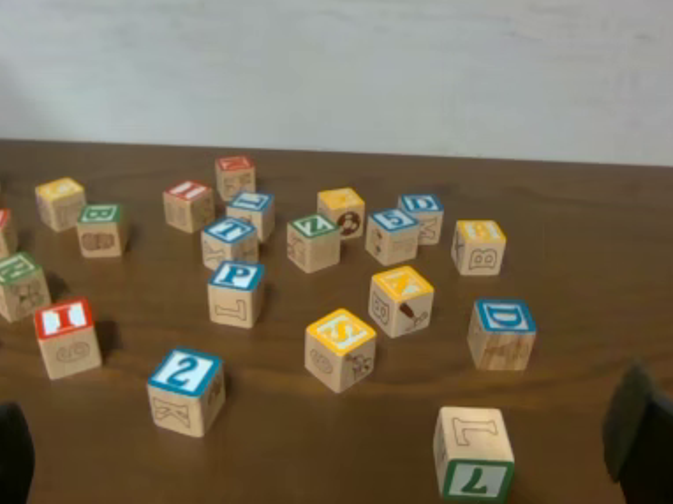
**Question:** If the gripper moved left, as seen from its wrist camera, would that carry it toward the green-lettered cube located at (471, 437)?
**Answer:** no

**Question:** Looking from the bottom of the picture upward, is the green-lettered cube located at (471, 437) seen later than the yellow-faced cube located at (400, 296)?
**Answer:** no

**Question:** In a 1x2 grid whose cells are indexed by decreasing x, which cell contains the green-lettered cube located at (471, 437), column 0 or column 1?
**Answer:** column 0

